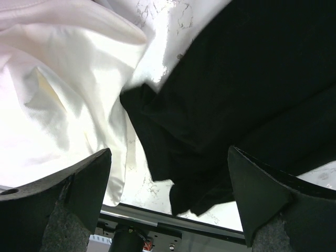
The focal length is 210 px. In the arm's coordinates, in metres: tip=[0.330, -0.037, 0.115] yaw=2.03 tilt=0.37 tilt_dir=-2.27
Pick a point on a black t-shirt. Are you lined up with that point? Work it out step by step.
Black t-shirt: at (247, 94)
Going straight down, the gripper lands at: (182, 98)
Offset right in the image ~ 0.068 m
Offset up in the image ~ 0.007 m
Image right, in the arm's axes = (cos(yaw), sin(yaw)) = (cos(2.03), sin(2.03)) = (-0.443, 0.896)
Image up, in the arm's axes = (-sin(yaw), cos(yaw)) = (-0.896, -0.443)
Move = offset right * image right + offset up * image up = 0.068 * (-0.443, 0.896) + 0.007 * (-0.896, -0.443) = (-0.036, 0.058) m
Goal = tip + move = (0.330, -0.037) + (-0.036, 0.058) = (0.294, 0.021) m
Length of the move = sqrt((-0.036)**2 + 0.058**2) = 0.068 m
Lined up (within 0.02 m)? 0.068 >= 0.02, so no
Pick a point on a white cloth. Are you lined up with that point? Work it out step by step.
White cloth: at (57, 105)
Going straight down, the gripper lands at: (182, 98)
Offset right in the image ~ -0.092 m
Offset up in the image ~ 0.024 m, after correcting for the viewing angle (in raw pixels, the point is below the landing spot)
Image right, in the arm's axes = (cos(yaw), sin(yaw)) = (cos(2.03), sin(2.03)) = (-0.443, 0.896)
Image up, in the arm's axes = (-sin(yaw), cos(yaw)) = (-0.896, -0.443)
Move = offset right * image right + offset up * image up = -0.092 * (-0.443, 0.896) + 0.024 * (-0.896, -0.443) = (0.019, -0.093) m
Goal = tip + move = (0.330, -0.037) + (0.019, -0.093) = (0.349, -0.130) m
Length of the move = sqrt(0.019**2 + (-0.093)**2) = 0.095 m
Lined up (within 0.02 m)? 0.095 >= 0.02, so no
